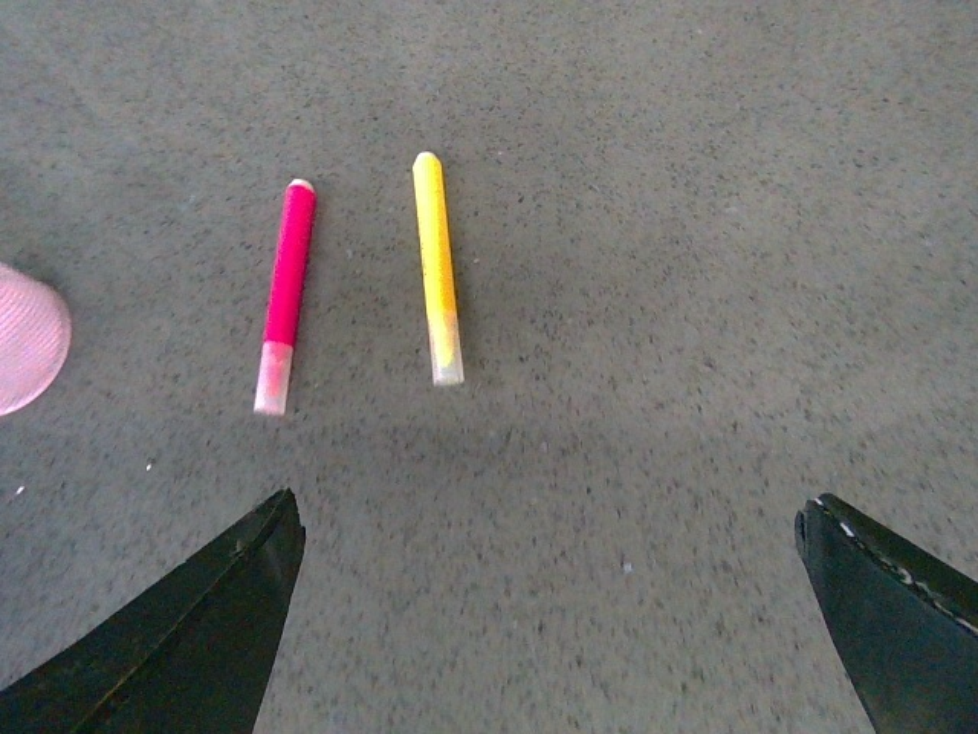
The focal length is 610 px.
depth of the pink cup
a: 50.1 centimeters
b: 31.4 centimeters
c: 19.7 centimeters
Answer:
b
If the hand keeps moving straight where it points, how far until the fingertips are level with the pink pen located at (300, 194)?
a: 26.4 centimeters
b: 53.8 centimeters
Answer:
a
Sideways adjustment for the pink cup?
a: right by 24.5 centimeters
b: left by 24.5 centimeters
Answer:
b
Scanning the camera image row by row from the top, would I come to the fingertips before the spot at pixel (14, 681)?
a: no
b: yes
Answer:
b
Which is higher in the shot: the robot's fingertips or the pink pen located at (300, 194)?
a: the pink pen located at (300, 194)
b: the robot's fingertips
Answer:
a
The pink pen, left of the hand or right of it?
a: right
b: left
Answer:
b
